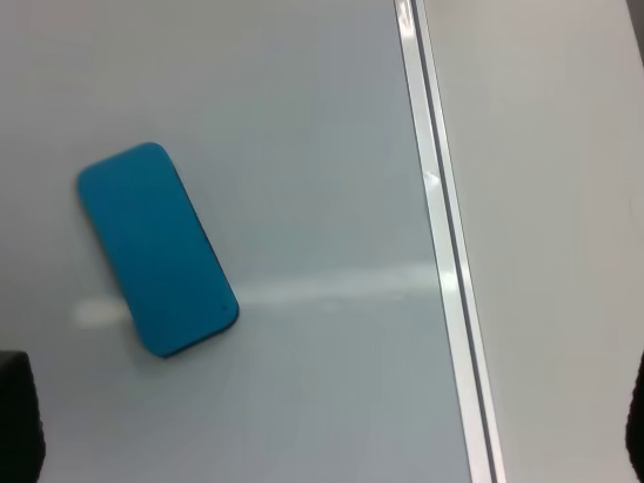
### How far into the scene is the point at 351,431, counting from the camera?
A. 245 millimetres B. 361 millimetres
B

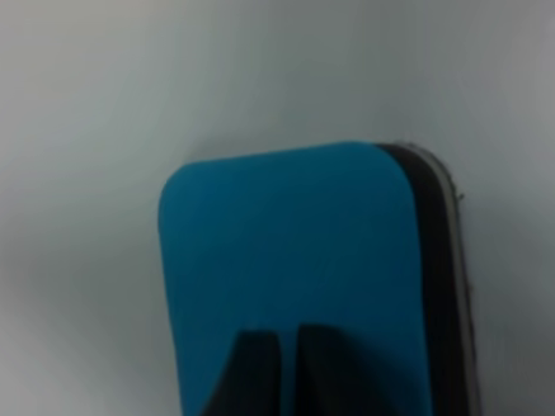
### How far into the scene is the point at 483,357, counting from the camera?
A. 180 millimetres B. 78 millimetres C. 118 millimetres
C

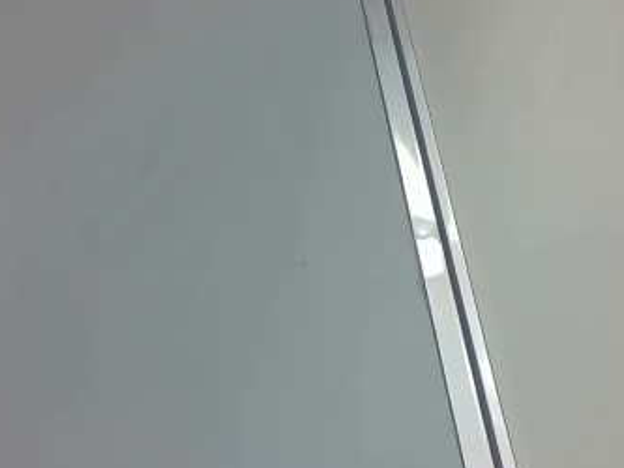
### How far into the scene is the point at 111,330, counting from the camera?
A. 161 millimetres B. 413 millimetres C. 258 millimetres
B

